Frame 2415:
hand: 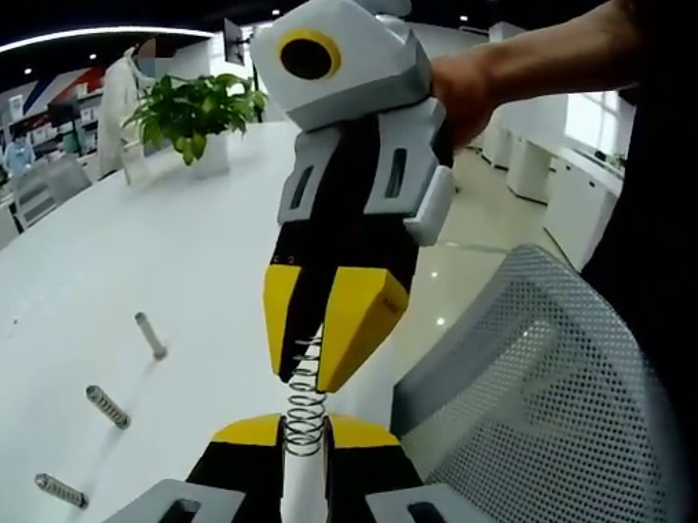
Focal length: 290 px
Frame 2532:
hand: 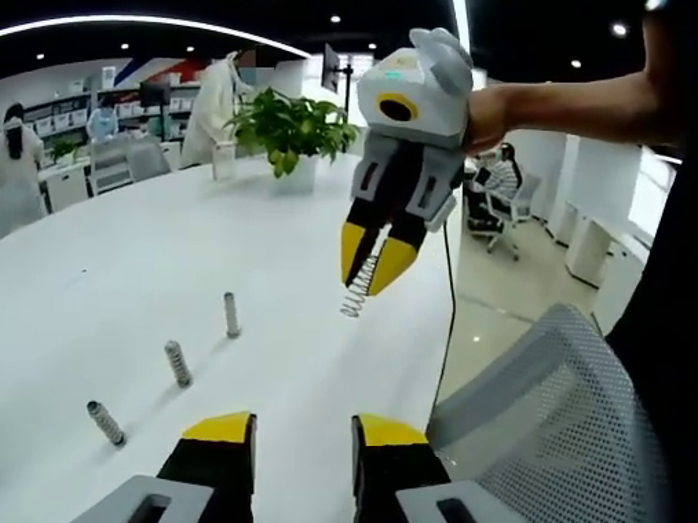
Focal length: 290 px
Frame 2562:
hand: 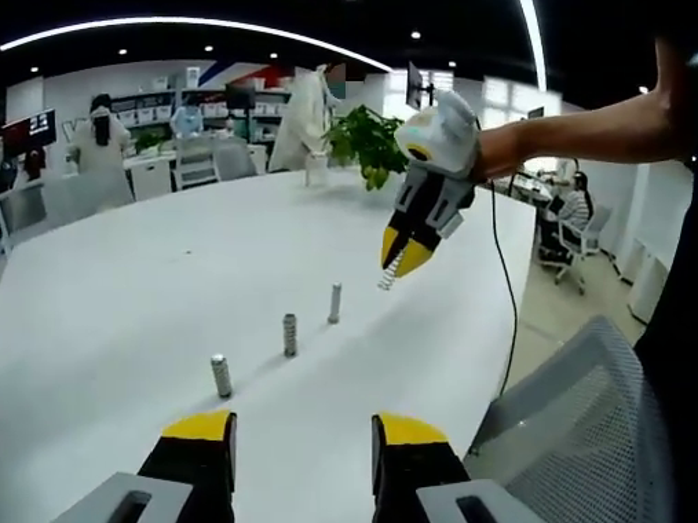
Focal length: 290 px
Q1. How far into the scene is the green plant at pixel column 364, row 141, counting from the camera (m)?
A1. 0.858 m

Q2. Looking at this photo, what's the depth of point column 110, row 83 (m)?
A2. 3.115 m

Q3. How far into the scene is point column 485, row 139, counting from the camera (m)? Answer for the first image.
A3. 4.416 m

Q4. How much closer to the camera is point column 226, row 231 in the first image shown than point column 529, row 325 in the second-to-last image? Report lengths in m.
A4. 1.375 m

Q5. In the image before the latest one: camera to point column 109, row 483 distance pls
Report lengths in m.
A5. 0.121 m

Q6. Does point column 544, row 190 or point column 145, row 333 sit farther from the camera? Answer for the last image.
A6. point column 544, row 190

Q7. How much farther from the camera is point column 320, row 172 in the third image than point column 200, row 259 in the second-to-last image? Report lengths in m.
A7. 0.634 m

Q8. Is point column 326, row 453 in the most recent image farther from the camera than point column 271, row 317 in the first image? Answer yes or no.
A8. yes

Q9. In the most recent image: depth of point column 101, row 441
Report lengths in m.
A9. 0.164 m

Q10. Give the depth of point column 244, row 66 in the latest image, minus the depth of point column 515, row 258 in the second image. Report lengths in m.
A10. 1.807 m

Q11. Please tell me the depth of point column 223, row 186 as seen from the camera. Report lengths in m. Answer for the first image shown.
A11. 0.668 m

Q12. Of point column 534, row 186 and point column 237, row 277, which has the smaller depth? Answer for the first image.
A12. point column 237, row 277

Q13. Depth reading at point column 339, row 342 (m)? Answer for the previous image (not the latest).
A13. 0.336 m

